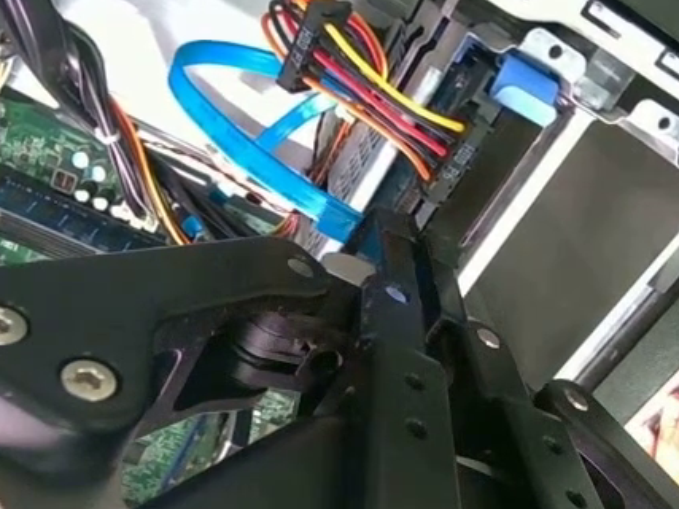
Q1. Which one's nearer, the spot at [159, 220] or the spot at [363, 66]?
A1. the spot at [363, 66]

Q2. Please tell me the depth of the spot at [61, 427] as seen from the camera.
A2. 0.064 m

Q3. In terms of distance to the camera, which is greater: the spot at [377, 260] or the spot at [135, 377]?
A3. the spot at [377, 260]

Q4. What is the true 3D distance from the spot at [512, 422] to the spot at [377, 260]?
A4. 0.050 m

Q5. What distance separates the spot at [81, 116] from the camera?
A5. 0.248 m

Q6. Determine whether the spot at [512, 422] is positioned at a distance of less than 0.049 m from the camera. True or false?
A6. false

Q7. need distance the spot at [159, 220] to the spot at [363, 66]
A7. 0.141 m

